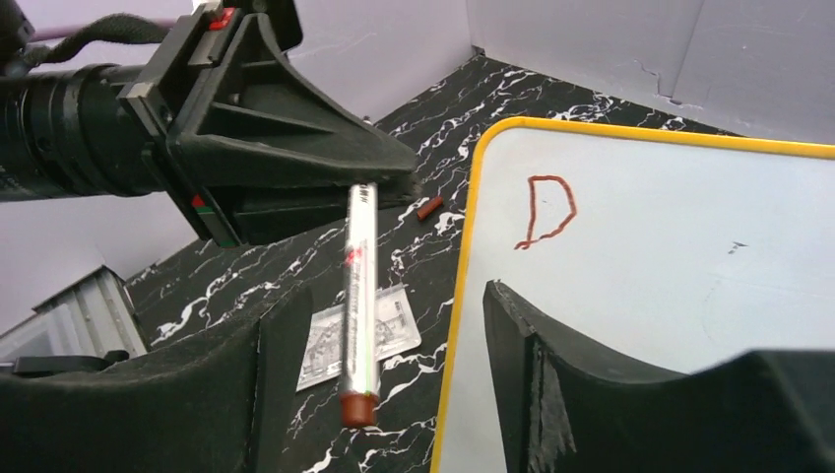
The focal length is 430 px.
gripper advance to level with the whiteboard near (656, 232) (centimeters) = 5.7
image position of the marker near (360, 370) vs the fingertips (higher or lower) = lower
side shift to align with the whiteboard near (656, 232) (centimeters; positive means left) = -12.9
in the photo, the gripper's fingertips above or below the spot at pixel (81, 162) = below
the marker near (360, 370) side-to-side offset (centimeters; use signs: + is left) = +0.8
